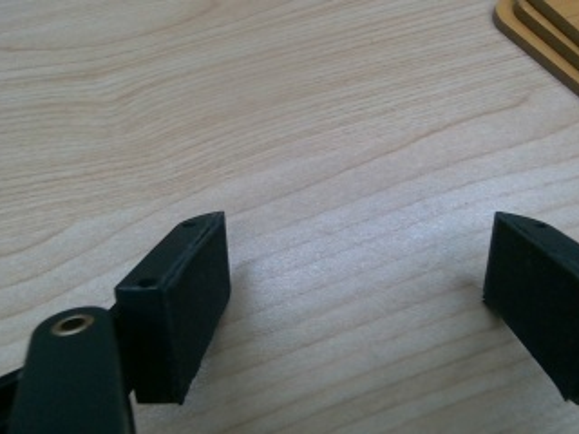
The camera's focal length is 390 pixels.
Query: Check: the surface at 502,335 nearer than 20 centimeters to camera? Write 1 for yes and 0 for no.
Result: 1
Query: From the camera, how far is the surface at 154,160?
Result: About 12.8 centimeters from the camera.
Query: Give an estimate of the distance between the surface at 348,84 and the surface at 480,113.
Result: Around 4.7 centimeters.
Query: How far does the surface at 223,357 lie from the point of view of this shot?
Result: 9.7 centimeters, roughly.
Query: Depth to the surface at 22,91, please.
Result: Looks like 14.7 centimeters.
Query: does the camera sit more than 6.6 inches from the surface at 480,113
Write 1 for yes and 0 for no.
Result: 0
